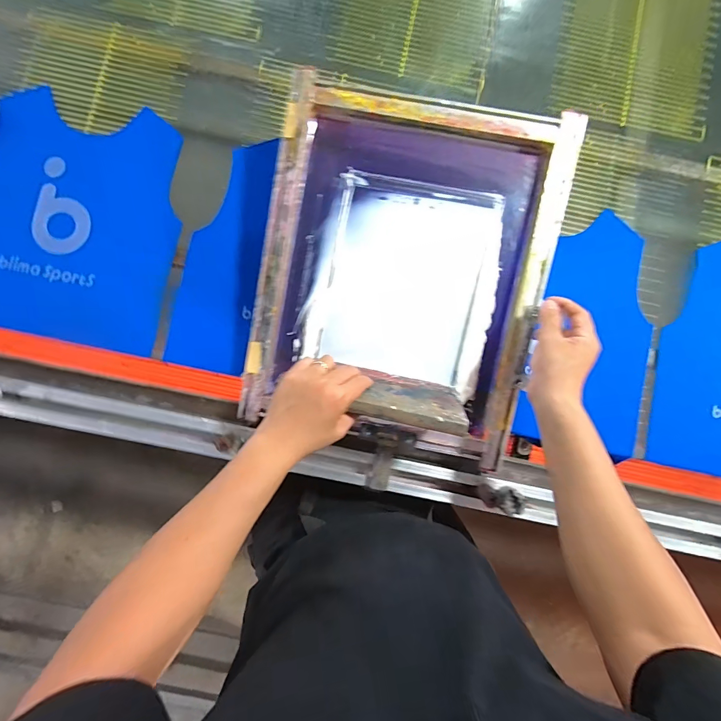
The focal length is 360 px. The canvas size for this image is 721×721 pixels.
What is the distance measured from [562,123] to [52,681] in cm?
75.5

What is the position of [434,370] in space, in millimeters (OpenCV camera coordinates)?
(112, 15, 548)

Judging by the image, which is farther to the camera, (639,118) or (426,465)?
(639,118)

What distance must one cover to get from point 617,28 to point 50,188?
1000 mm

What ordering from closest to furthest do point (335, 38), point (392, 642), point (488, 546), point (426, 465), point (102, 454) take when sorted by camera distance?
point (392, 642)
point (426, 465)
point (335, 38)
point (488, 546)
point (102, 454)

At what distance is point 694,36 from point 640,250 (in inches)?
16.09

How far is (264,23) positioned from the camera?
25.26 inches

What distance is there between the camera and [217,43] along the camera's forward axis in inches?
25.14

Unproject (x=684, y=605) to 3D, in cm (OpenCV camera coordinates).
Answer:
(28.0, 21.2, 31.4)

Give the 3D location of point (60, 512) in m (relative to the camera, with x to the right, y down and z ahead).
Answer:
(-1.059, 0.537, 1.282)

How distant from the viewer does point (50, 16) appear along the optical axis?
0.600 meters

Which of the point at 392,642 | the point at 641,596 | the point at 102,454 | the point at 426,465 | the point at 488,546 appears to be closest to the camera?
the point at 392,642

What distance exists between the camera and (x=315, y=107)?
1.639ft

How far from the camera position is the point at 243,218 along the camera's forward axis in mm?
606

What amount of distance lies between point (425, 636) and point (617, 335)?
0.575 m

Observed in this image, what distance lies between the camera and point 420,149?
513 millimetres

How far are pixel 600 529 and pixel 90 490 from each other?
1.540m

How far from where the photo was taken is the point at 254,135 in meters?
0.617

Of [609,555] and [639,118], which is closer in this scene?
[609,555]

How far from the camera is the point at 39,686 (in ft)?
0.808

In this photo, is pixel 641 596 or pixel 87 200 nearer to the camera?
pixel 641 596

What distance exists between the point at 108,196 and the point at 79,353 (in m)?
0.462

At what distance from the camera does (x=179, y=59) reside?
0.619 m
